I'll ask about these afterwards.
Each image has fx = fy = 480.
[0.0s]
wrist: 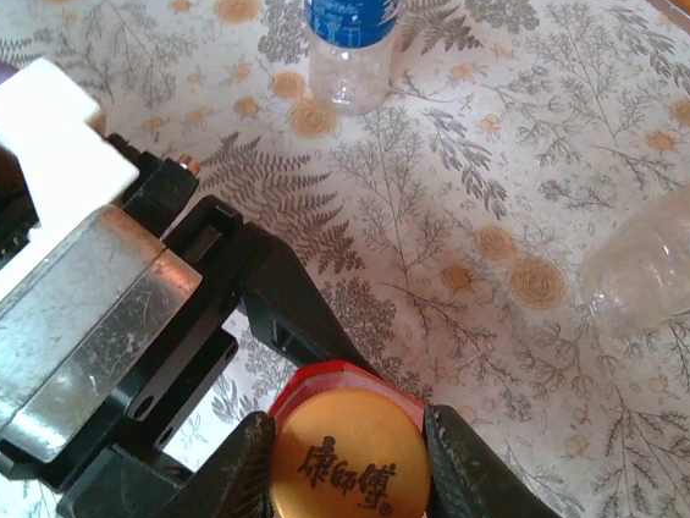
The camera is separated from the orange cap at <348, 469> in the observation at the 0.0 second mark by 8.3 centimetres.
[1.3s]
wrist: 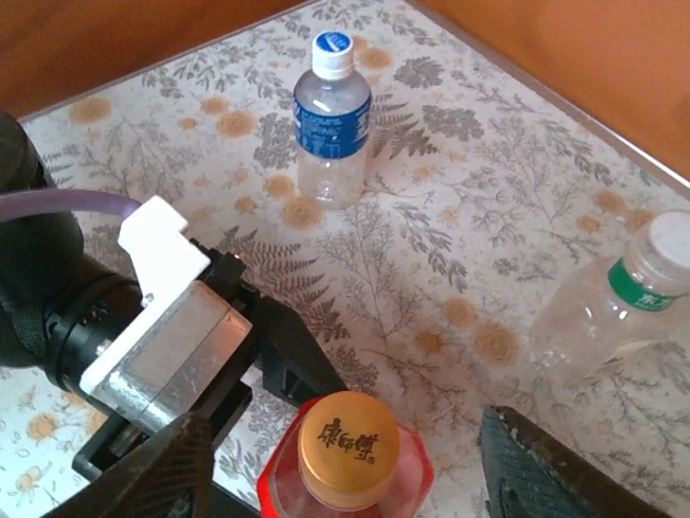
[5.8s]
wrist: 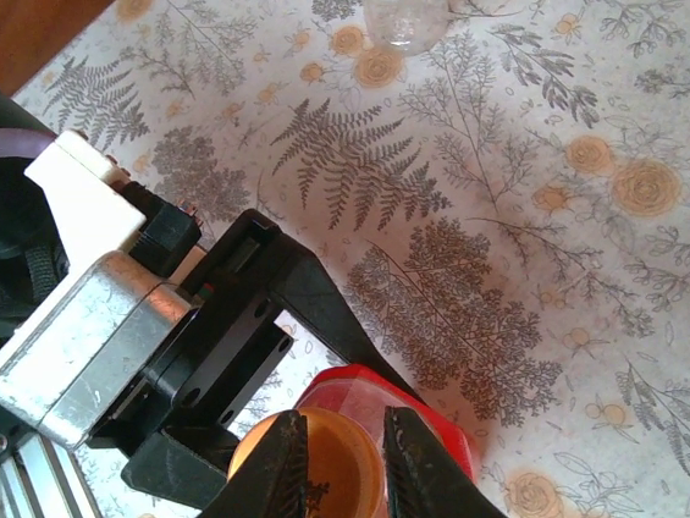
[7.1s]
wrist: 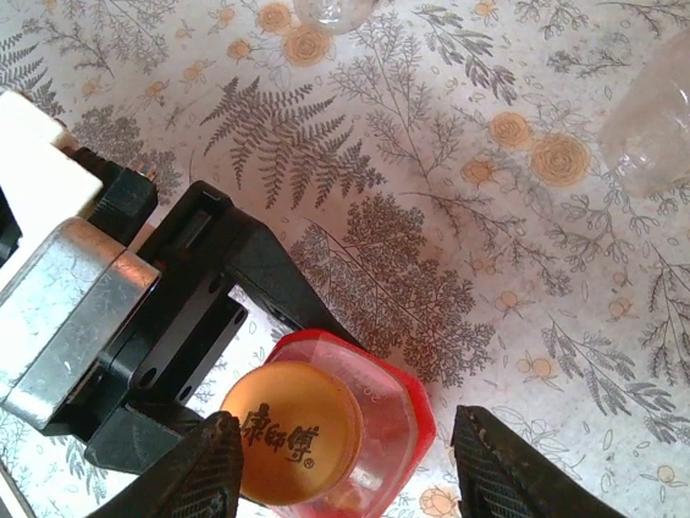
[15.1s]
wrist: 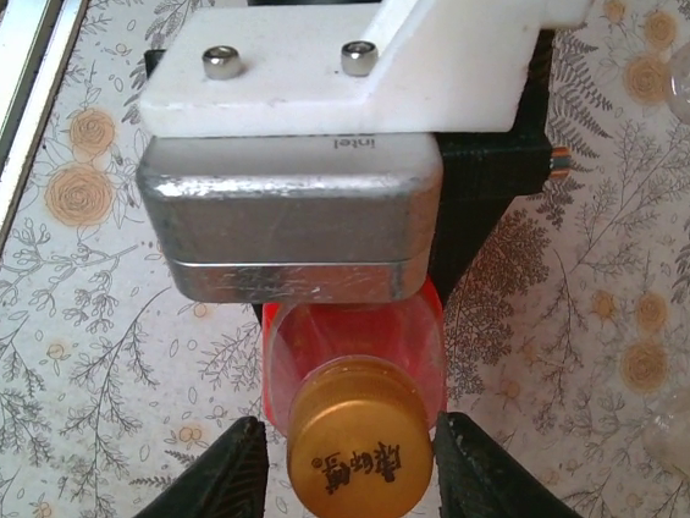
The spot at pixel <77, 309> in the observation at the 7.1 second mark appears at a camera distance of 9.7 centimetres.
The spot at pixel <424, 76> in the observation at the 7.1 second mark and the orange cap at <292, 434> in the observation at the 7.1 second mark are 32.6 centimetres apart.
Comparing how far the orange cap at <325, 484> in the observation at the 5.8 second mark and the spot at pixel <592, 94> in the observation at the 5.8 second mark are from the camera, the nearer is the orange cap at <325, 484> in the observation at the 5.8 second mark.
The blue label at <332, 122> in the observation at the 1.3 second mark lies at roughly 37.1 centimetres from the camera.
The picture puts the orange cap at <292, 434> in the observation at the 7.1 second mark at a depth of 9.7 centimetres.
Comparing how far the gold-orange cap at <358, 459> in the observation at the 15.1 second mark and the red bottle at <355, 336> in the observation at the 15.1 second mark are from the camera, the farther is the red bottle.
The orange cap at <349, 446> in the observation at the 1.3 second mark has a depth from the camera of 13.2 centimetres.
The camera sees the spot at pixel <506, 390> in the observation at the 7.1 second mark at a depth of 30.0 centimetres.
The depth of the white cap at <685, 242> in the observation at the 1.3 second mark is 24.8 centimetres.
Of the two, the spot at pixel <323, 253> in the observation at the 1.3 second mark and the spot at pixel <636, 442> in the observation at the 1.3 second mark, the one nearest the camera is the spot at pixel <636, 442> in the observation at the 1.3 second mark.
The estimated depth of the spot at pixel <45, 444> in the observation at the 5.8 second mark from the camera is 37.5 centimetres.
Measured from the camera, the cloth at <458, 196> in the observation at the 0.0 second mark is 36.0 centimetres away.
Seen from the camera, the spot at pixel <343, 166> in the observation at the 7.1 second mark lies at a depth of 35.5 centimetres.
